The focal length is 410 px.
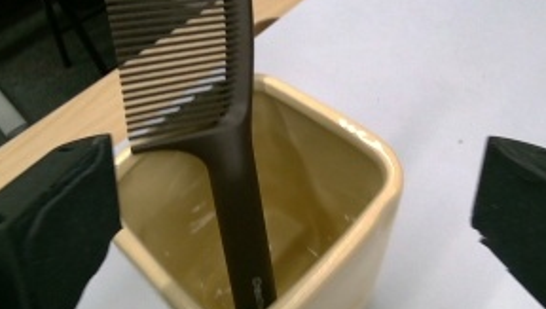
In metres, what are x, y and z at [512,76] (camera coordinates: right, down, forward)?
(0.174, -0.057, 0.300)

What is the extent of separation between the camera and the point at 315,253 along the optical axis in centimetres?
22.2

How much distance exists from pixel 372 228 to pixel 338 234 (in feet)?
0.236

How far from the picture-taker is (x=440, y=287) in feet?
0.698

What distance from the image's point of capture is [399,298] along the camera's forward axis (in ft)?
0.691

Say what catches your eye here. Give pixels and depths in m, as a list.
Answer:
- brown comb (192, 69): 0.130 m
- cream cup (311, 230): 0.216 m

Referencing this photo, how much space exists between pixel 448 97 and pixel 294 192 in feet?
0.515

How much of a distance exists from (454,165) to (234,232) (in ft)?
0.561

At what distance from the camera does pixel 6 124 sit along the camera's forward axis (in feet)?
3.981

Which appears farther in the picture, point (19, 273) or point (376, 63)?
point (376, 63)

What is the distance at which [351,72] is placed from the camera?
12.49 inches

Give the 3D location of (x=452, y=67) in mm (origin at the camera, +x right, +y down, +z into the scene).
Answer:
(135, -66, 312)

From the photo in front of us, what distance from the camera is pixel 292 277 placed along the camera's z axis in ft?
0.717

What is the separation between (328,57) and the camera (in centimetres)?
33.0

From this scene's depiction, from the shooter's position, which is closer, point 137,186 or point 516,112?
point 137,186

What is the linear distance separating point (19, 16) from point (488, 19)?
1815mm

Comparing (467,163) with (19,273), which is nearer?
(19,273)

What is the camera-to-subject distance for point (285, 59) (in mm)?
333
